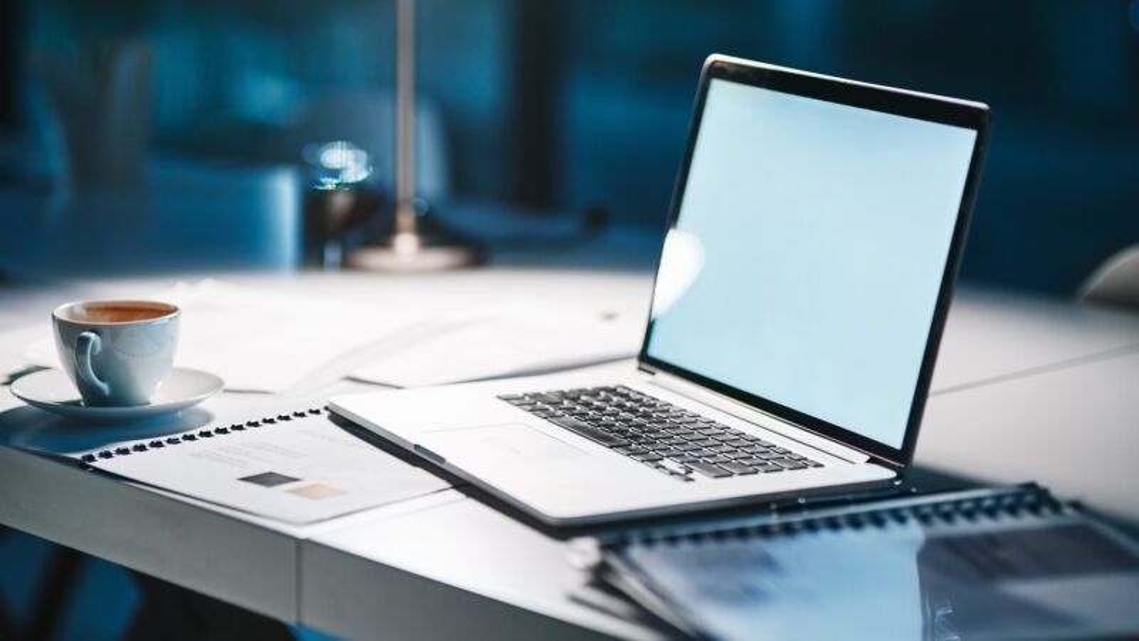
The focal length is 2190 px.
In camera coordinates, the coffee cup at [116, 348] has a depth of 150 cm.
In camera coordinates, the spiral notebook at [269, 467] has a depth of 142 cm.
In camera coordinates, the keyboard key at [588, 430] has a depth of 148 cm.
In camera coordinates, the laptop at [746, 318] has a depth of 160 cm.
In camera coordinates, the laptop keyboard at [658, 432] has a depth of 149 cm.
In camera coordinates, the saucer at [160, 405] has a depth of 151 cm.
